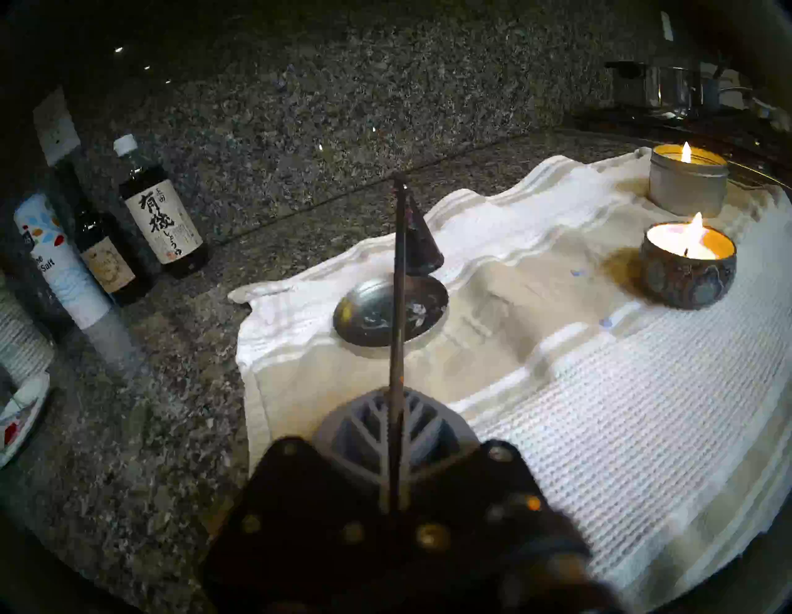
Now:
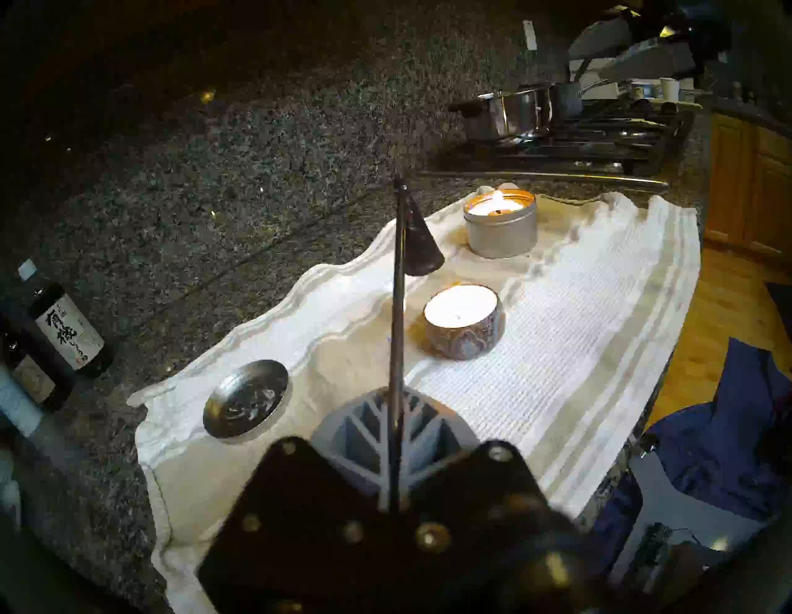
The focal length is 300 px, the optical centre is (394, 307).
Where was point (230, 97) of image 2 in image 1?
[376, 9]
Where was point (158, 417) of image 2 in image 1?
[266, 318]
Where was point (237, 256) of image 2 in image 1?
[353, 182]
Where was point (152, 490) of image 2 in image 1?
[252, 398]
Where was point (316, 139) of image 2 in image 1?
[456, 71]
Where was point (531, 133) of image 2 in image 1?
[684, 111]
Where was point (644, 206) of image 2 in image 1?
out of view
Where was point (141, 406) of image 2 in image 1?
[245, 304]
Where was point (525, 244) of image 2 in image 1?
[714, 208]
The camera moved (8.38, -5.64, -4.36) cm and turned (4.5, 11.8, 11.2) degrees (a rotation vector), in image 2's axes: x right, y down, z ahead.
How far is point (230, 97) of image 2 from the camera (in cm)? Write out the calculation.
Same point in image 1: (376, 9)
Lens distortion: too large to triangulate
Depth by eye ≈ 45.7 cm
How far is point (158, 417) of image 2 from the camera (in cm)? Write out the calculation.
Same point in image 1: (266, 318)
Lens distortion: too large to triangulate
Depth by eye ≈ 26.1 cm
